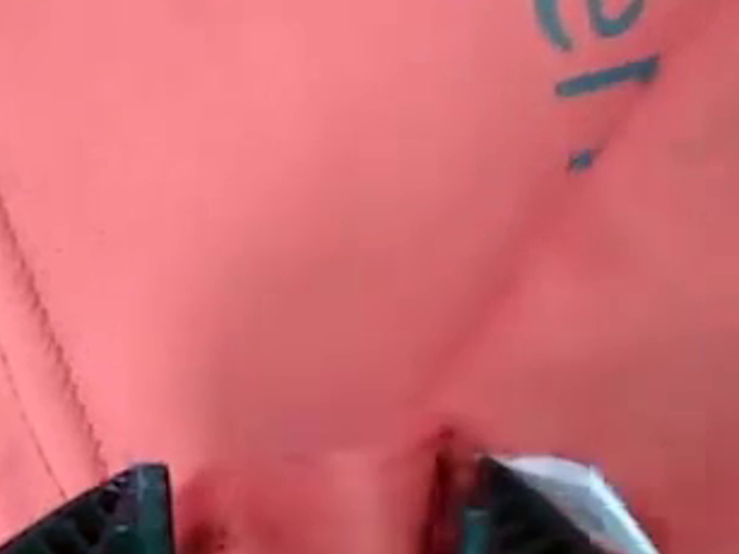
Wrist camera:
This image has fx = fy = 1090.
Q1. How far away from the viewer does point column 552, row 338 sit? Use centimetres.
A1. ~13.9 centimetres.

Q2. Can you tell how far the red shirt @ column 268, row 116 is from the camera? Use centimetres.
A2. ~13.4 centimetres.

Q3. the depth at point column 569, row 398? Use centimetres.
A3. ~14.0 centimetres.

Q4. Give me the range from the camera to point column 615, row 164. Use centimetres.
A4. ~14.1 centimetres.

Q5. What's the z-distance of point column 6, row 360 from the camera? Use centimetres.
A5. ~13.5 centimetres.

